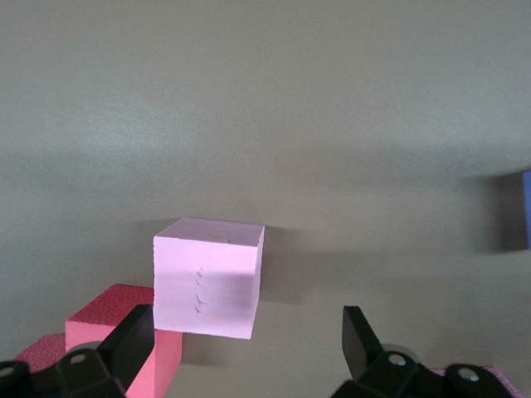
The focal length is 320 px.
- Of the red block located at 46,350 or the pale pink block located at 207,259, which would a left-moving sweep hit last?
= the red block
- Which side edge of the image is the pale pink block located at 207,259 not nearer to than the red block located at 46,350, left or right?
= left
